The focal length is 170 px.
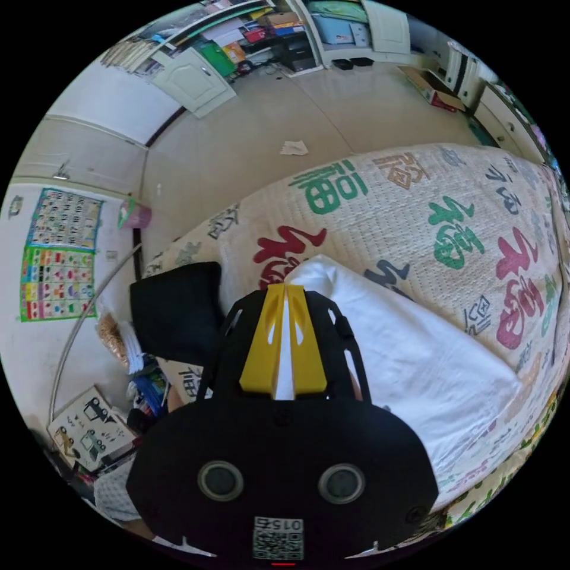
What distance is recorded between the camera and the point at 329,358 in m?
0.068

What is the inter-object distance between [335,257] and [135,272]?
1.553m

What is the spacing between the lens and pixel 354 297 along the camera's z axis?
0.164m

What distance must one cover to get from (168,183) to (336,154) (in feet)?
4.002

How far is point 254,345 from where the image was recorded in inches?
2.89

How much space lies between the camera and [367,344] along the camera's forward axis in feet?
0.551

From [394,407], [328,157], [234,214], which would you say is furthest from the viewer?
[328,157]

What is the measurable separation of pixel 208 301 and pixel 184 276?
0.053 m

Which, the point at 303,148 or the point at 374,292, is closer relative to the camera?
the point at 374,292

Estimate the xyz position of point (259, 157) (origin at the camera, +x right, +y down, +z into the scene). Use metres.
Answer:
(-0.127, -0.690, 0.717)

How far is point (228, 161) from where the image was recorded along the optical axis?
780mm

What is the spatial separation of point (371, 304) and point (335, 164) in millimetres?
192

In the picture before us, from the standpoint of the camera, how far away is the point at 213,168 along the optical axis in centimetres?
81.7

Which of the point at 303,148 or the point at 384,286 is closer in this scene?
the point at 384,286

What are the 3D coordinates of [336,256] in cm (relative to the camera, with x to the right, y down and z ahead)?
(6.2, -3.6, 18.5)

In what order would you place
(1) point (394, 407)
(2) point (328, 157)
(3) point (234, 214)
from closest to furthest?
(1) point (394, 407) < (3) point (234, 214) < (2) point (328, 157)

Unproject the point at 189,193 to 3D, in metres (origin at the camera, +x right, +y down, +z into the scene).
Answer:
(-0.607, -0.608, 0.881)

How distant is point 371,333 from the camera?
0.166 m

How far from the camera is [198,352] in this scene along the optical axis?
0.223 meters

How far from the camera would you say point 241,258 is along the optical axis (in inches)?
8.85

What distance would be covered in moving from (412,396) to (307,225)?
0.259 meters

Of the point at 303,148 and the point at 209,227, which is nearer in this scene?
the point at 209,227

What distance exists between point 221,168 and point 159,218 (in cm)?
63.8
